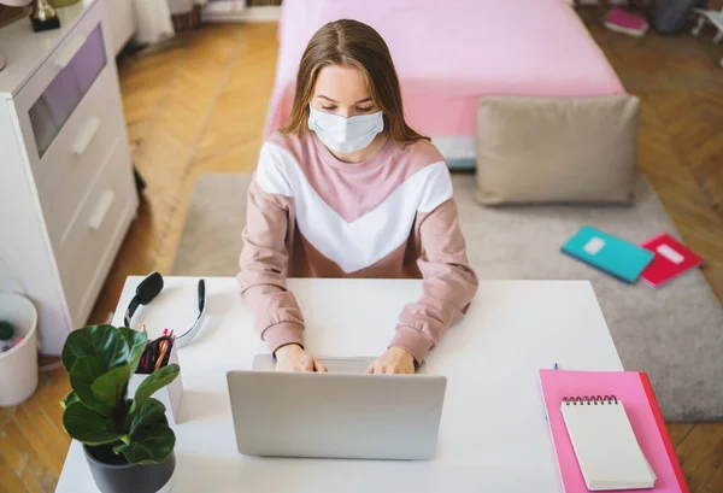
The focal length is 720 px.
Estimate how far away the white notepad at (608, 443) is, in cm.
104.7
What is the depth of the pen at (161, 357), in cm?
101.9
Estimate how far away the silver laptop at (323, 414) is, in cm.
97.5
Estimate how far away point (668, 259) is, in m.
2.46
